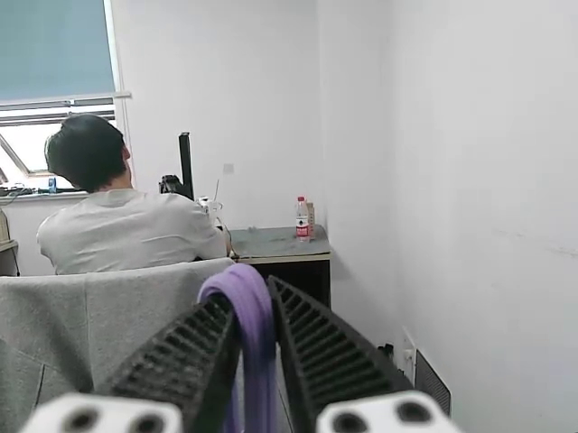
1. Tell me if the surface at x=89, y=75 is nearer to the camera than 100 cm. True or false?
false
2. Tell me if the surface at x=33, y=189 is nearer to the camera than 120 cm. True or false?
false
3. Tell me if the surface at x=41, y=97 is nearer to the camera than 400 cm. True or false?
true
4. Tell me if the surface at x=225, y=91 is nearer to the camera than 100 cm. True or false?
false
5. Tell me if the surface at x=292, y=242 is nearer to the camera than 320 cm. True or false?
true
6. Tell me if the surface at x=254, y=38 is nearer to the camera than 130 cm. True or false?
false
